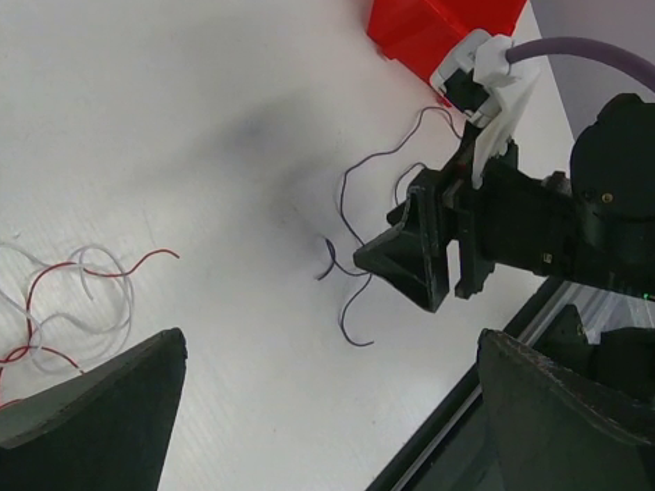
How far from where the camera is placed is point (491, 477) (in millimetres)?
547

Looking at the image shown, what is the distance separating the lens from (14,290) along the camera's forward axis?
0.304 meters

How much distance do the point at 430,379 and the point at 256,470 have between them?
0.661ft

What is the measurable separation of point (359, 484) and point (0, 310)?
0.993ft

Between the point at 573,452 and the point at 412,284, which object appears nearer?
the point at 573,452

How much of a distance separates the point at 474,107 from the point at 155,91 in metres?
0.212

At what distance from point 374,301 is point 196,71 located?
0.768 feet

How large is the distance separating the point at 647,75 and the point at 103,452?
23.8 cm

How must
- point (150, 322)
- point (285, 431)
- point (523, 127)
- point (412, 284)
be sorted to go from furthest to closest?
point (523, 127) > point (285, 431) > point (412, 284) > point (150, 322)

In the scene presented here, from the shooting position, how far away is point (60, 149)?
33.0 centimetres

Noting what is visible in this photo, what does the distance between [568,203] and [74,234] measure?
11.40 inches

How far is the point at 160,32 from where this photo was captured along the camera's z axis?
14.98 inches

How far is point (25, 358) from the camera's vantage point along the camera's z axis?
0.994 ft

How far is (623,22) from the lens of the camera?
70.2 centimetres

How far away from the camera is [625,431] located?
76mm

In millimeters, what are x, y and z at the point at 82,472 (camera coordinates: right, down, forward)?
(-41, 38, 89)

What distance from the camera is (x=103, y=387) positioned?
9.9cm

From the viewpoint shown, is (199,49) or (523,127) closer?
(199,49)

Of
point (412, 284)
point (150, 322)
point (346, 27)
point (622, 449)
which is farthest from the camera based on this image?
point (346, 27)

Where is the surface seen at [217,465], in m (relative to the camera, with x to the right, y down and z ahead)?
(-0.076, 0.151, 0.368)

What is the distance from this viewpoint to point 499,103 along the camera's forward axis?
0.285m

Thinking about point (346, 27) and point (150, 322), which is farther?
point (346, 27)

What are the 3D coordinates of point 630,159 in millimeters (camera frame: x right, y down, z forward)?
(131, -37, 235)
